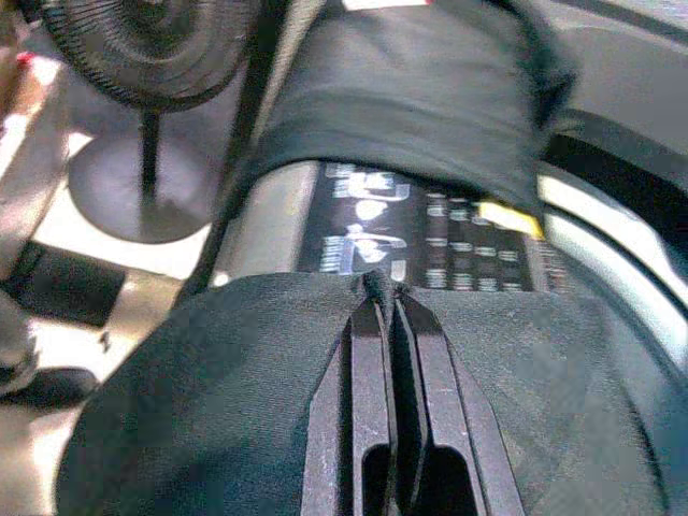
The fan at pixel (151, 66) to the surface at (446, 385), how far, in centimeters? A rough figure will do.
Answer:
~71 cm
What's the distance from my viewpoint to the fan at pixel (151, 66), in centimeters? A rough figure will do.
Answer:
It's roughly 64 cm from the lens.
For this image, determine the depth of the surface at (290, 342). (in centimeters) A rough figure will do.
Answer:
Its depth is about 11 cm.
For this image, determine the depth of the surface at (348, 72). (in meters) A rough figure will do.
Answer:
I'd estimate 0.19 m.
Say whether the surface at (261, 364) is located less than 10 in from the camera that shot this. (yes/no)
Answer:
Yes
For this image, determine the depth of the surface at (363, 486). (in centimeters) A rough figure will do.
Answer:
Depth: 6 cm.
